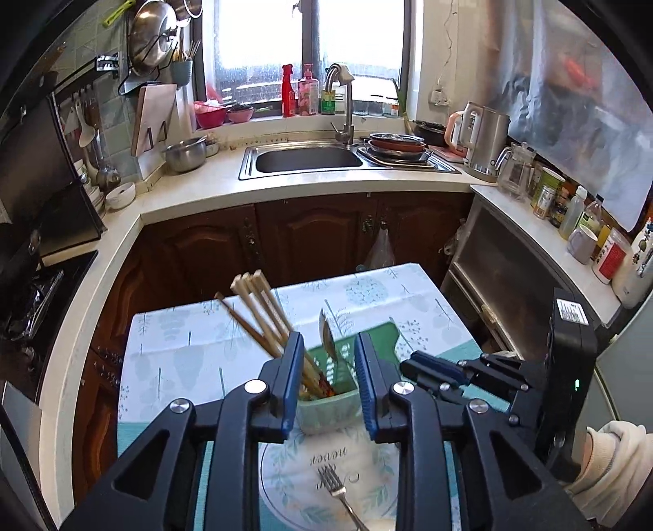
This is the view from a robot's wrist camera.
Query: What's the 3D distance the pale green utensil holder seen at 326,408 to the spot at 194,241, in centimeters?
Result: 59.3
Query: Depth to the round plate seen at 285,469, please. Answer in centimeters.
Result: 24.0
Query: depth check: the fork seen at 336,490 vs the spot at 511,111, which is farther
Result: spot at 511,111
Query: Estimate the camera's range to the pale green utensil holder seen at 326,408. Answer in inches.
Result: 8.1
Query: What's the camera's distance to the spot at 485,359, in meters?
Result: 0.177
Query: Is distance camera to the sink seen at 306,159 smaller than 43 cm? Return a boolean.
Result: false
